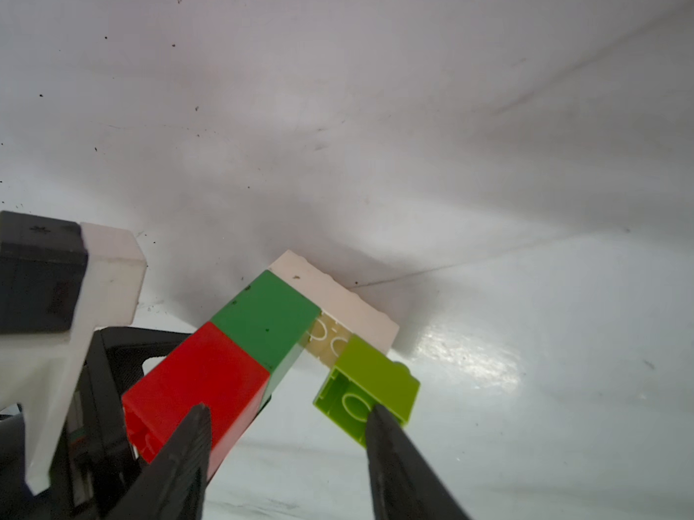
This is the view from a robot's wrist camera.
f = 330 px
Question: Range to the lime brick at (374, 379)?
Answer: 13.9 centimeters.

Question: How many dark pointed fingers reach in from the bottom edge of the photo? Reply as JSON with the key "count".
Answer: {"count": 2}

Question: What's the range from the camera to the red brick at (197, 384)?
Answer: 12.0 centimeters.

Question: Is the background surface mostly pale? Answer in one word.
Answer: Yes

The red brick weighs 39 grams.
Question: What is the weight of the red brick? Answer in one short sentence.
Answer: The red brick weighs 39 grams.

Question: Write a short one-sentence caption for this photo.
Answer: A gripper hovers near a cluster of colourful toy bricks on a pale surface.

